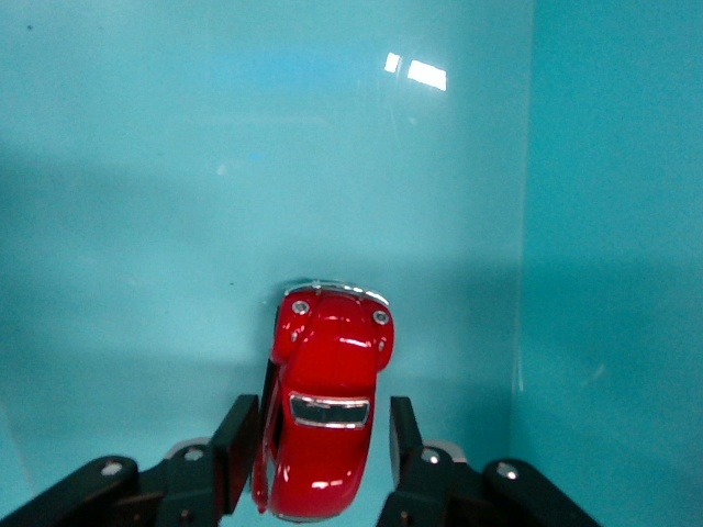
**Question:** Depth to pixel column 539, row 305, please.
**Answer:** 7.1 inches

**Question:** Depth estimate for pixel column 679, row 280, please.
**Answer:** 4.6 inches

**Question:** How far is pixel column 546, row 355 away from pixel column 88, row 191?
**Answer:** 7.4 inches

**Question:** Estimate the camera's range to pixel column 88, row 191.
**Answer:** 5.8 inches

